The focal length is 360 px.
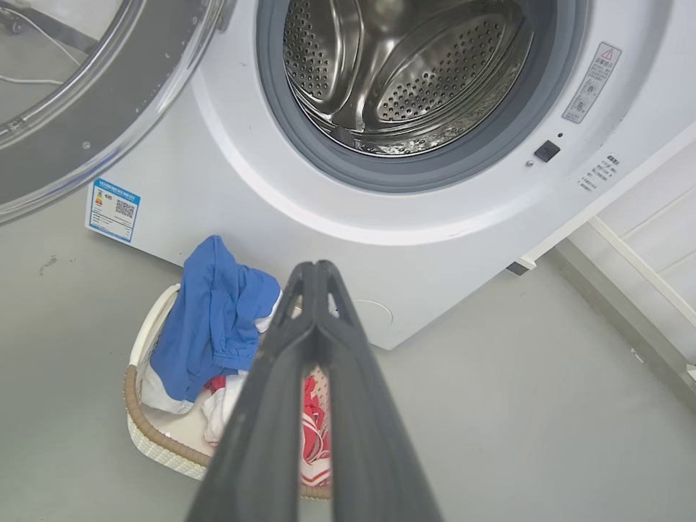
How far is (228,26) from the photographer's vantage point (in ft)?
1.166

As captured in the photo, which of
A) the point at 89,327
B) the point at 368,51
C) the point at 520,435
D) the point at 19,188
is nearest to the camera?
the point at 19,188

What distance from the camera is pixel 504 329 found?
1.097 meters

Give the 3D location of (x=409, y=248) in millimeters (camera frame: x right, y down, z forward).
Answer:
(89, -19, 541)

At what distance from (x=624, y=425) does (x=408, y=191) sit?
3.770 ft

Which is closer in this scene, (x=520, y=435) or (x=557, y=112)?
(x=557, y=112)

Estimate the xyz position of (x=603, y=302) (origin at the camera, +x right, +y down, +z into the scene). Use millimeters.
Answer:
(1147, 188, 1672)

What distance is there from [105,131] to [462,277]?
508 mm

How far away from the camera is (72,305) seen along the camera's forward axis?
19.05 inches

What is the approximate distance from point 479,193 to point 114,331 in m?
0.553

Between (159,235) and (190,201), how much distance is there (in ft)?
0.321

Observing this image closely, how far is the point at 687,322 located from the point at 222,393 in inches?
83.19

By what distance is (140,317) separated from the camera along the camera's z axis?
0.522 meters

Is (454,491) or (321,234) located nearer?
(321,234)

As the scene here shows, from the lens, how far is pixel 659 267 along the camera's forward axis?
1.714 m

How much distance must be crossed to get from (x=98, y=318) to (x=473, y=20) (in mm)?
841

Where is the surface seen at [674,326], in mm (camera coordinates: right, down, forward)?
(1522, 307, 1723)

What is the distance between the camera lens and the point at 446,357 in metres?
0.872

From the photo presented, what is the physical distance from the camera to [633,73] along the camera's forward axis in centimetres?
37.9

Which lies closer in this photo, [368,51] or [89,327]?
[89,327]

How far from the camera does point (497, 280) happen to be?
1.269 metres

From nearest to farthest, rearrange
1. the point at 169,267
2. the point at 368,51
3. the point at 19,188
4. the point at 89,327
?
1. the point at 19,188
2. the point at 89,327
3. the point at 169,267
4. the point at 368,51

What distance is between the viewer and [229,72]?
0.394 m
